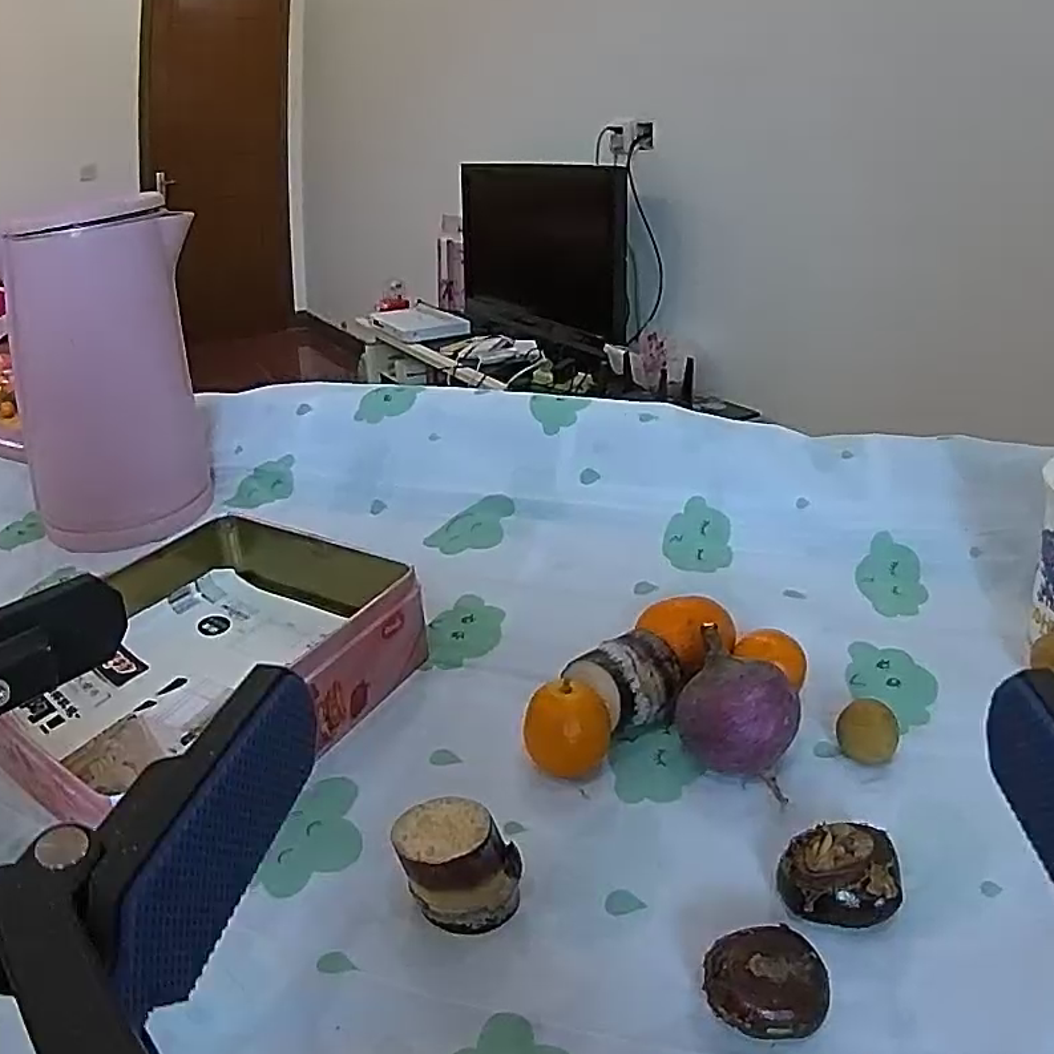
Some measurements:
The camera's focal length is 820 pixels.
Would the pink kettle need a longer hook than the purple fruit at (737, 717) to pull it in to the camera?
yes
Which object has less sideways clearance from the picture's right border, the pink kettle or the purple fruit at (737, 717)?
the purple fruit
For a time-of-flight sensor at the lens, would the purple fruit at (737, 717) or the pink kettle return its echo later? Answer the pink kettle or the purple fruit at (737, 717).
the pink kettle
Ranked by vertical place in the image, with rank 1 nearest the top edge, which of the purple fruit at (737, 717) or the pink kettle has the lower-numbered rank?
the pink kettle
Which of the pink kettle or the purple fruit at (737, 717) would a wiper moving downward from the image's top border reach sooner?
the pink kettle
With a barrier placed midway between the purple fruit at (737, 717) and the pink kettle, which side of it in the image, right or left, would the arm reach to grab the pink kettle?
left
